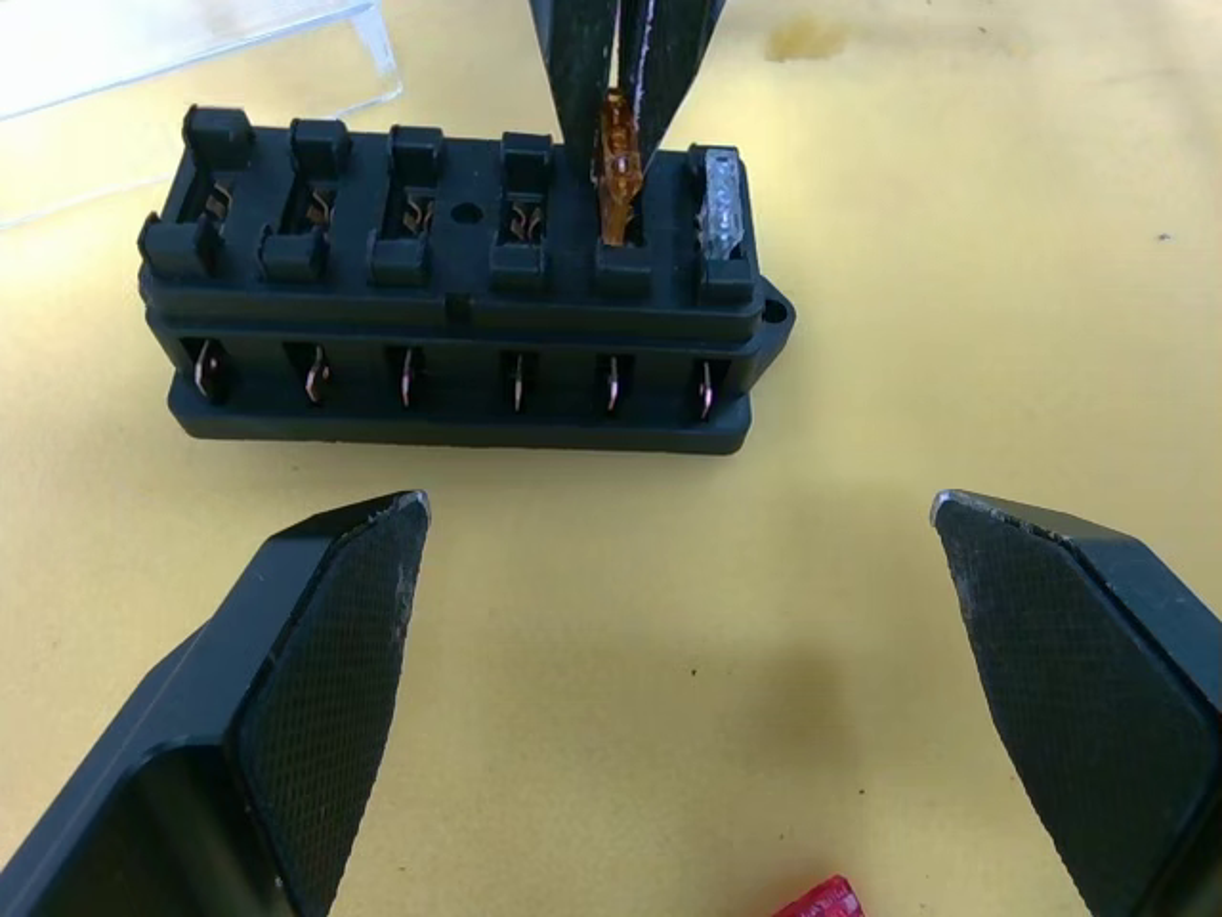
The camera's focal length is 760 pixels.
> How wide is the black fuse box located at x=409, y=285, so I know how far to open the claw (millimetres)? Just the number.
47
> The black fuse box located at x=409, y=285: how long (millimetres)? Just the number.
97
